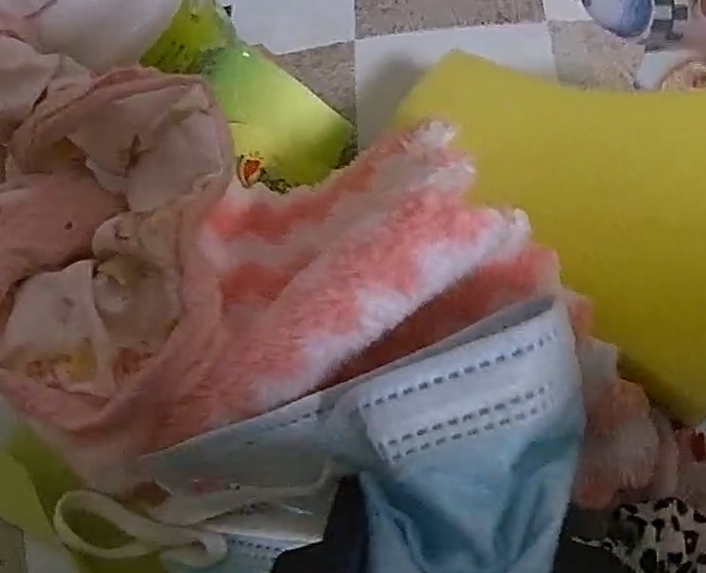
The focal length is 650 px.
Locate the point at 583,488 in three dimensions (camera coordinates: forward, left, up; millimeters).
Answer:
(118, -45, -40)

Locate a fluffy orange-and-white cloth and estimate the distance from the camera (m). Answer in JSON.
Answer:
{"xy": [379, 283], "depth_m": 0.103}

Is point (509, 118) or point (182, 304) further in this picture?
point (509, 118)

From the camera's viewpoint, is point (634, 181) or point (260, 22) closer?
point (634, 181)

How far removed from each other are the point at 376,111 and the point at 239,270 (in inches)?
3.70

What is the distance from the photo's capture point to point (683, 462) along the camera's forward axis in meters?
0.152

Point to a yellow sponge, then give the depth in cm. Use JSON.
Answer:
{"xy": [631, 220], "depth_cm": 12.2}

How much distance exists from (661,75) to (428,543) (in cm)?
15.8

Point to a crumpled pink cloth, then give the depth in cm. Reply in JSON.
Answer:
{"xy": [75, 241], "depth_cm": 12.0}

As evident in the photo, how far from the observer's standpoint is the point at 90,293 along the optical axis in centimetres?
11.6

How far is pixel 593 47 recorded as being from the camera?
0.598 feet

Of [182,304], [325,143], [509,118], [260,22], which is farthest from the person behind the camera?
[260,22]

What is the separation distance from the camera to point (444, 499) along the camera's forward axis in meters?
0.093

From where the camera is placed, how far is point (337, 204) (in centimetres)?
11.6

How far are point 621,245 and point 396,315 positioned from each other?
2.01 inches

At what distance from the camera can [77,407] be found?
0.362 ft

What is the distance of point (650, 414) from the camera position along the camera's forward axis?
115 mm

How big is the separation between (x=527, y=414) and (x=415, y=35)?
142 mm

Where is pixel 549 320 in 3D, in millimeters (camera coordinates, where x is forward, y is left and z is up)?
(98, -31, -5)

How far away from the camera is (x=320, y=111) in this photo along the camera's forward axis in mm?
169
